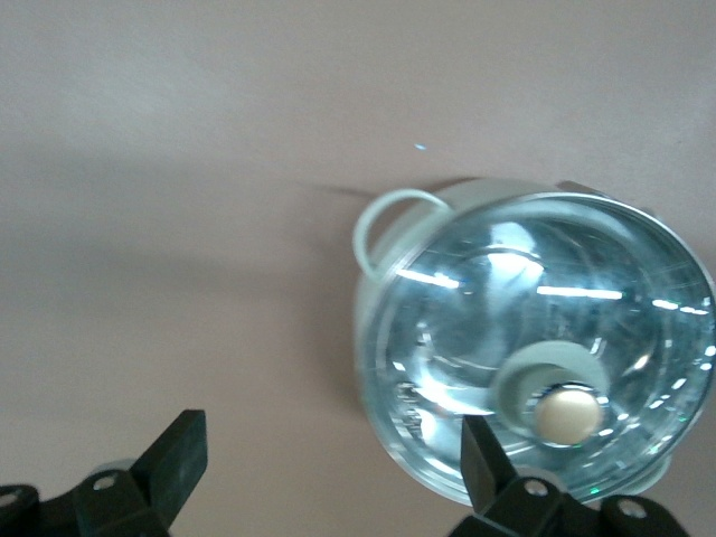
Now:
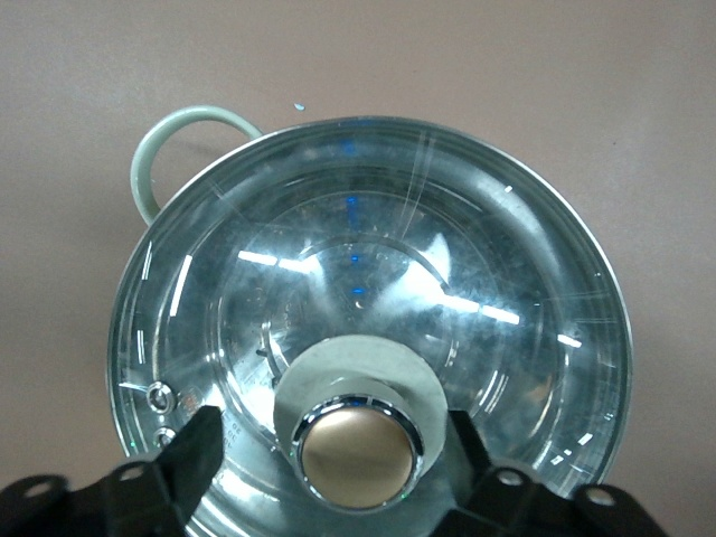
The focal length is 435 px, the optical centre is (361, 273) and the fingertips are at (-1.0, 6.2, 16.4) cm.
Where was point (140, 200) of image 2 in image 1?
[365, 261]
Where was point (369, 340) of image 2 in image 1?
[555, 343]
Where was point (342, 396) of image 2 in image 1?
[559, 383]
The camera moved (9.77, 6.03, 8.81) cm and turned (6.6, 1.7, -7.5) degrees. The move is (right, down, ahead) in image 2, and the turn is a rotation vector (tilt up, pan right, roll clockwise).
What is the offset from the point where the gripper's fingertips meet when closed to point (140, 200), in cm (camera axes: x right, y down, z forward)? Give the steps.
In image 1: (365, 261)
Lens distortion: small
With the camera's turn undone = (365, 261) rotated by (-6.6, -1.7, 7.5) degrees = (350, 311)
Parallax in x = 350 − 140 = 210 px
Pixels from centre = 350 − 361 = -11 px
Depth = (focal length × move right − pixels from centre × move ahead) ÷ parallax = (435 × 9.77 − (-11) × 8.81) ÷ 210 = (4249.95 − (-96.91)) ÷ 210 = 4346.86 ÷ 210 = 20.7 cm
Right of the camera = (x − centre x) × depth ÷ focal length = (140 − 361) × 20.7 ÷ 435 = -10.5 cm
Down from the camera = (y − centre y) × depth ÷ focal length = (200 − 273) × 20.7 ÷ 435 = -3.5 cm
From the fingertips = (right, down, depth) − fingertips = (-10.5, -3.5, 20.7) − (-1.0, 6.2, 16.4) = (-9.5, -9.7, 4.3) cm
Between the fingers? no
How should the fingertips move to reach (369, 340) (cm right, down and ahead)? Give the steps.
In image 1: (555, 343)
Lens distortion: small
With the camera's turn undone = (555, 343) rotated by (-6.6, -1.7, 7.5) degrees = (531, 419)
Parallax in x = 531 − 369 = 162 px
Pixels from centre = 531 − 361 = 170 px
Depth = (focal length × move right − pixels from centre × move ahead) ÷ parallax = (435 × 9.77 − 170 × 8.81) ÷ 162 = (4249.95 − 1497.7) ÷ 162 = 2752.25 ÷ 162 = 17.0 cm
Right of the camera = (x − centre x) × depth ÷ focal length = (369 − 361) × 17.0 ÷ 435 = 0.3 cm
Down from the camera = (y − centre y) × depth ÷ focal length = (340 − 273) × 17.0 ÷ 435 = 2.6 cm
From the fingertips = (right, down, depth) − fingertips = (0.3, 2.6, 17.0) − (-1.0, 6.2, 16.4) = (1.3, -3.6, 0.6) cm
Between the fingers? no
